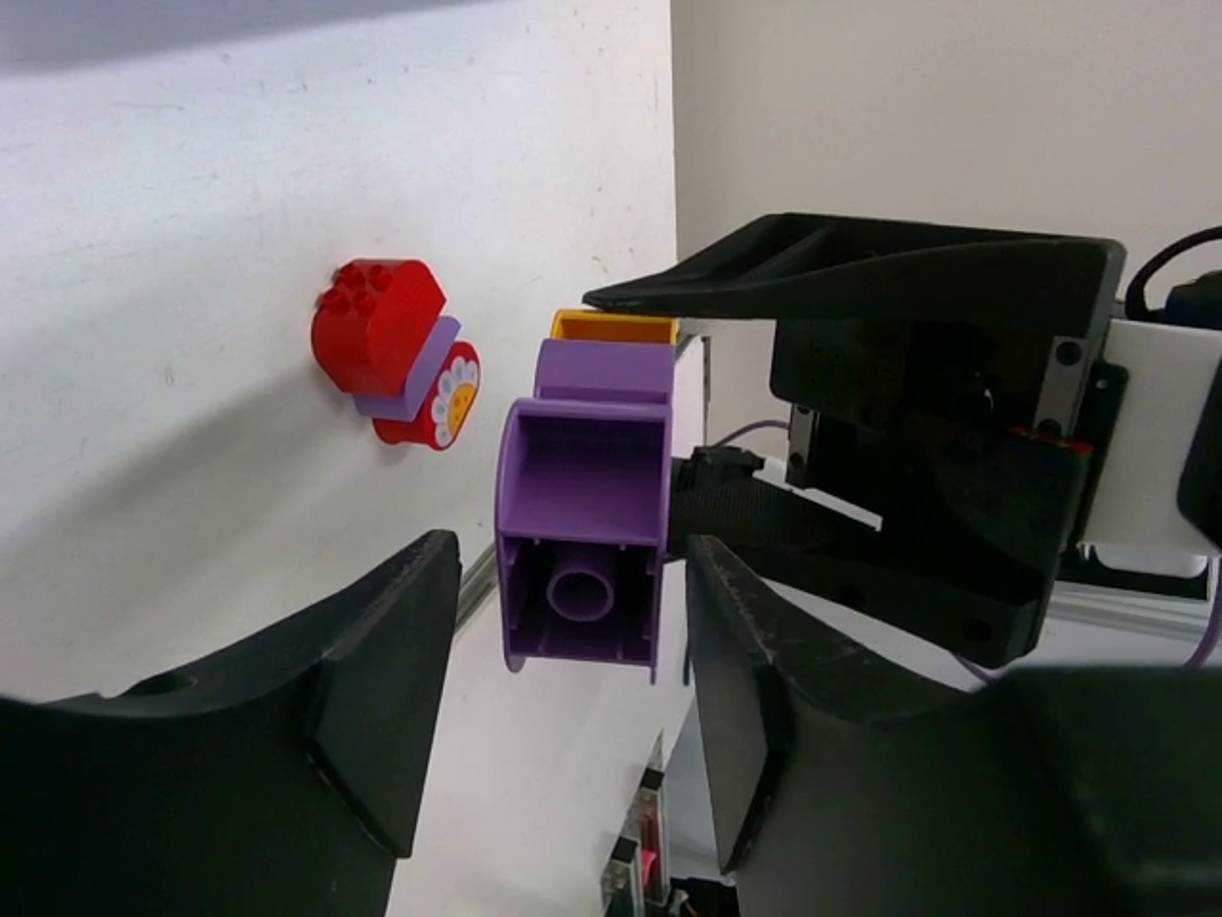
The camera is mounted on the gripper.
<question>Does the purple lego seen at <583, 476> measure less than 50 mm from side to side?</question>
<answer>Yes.</answer>
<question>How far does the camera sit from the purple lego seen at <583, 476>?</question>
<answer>150 mm.</answer>
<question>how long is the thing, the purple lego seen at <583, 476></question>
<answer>72 mm.</answer>
